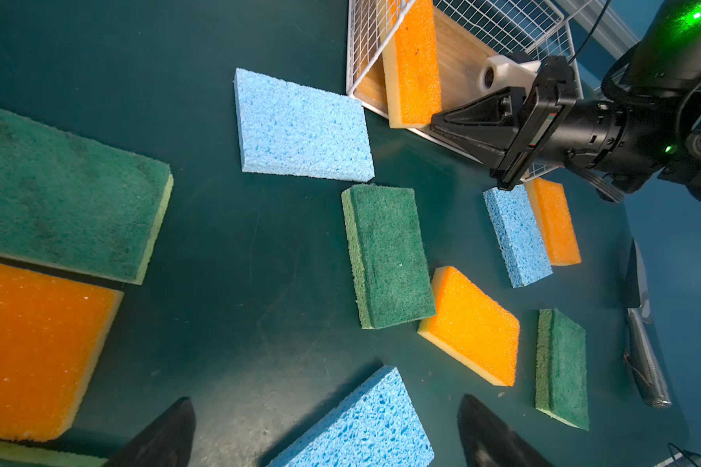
<question>Left of the end effector or right of it, where's the orange sponge near (470, 328)?</question>
<answer>right</answer>
<question>Need to align with the blue sponge near (303, 129): what's my horizontal and vertical correction?</question>
<answer>left 1.9 cm, then up 6.9 cm</answer>
<question>Must the end effector translate rightward to align with the green sponge near (389, 265)? Answer yes or no.</question>
<answer>yes</answer>
